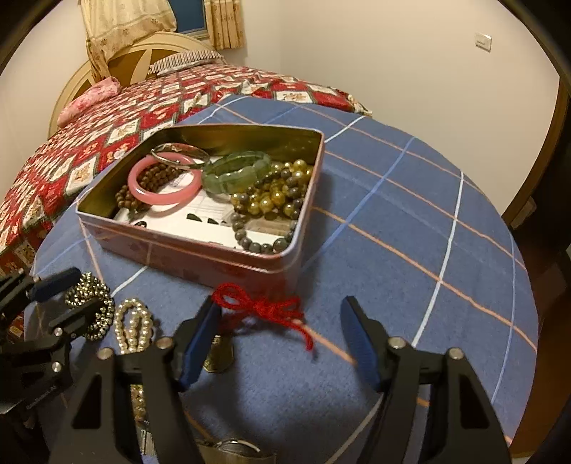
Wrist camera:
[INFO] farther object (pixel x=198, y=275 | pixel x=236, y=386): pixel x=198, y=275
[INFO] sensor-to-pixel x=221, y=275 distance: 12.2 cm
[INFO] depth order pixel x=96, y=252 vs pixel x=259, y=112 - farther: pixel x=259, y=112
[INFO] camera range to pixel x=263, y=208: 17.1 cm
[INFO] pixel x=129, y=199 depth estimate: 17.5 cm
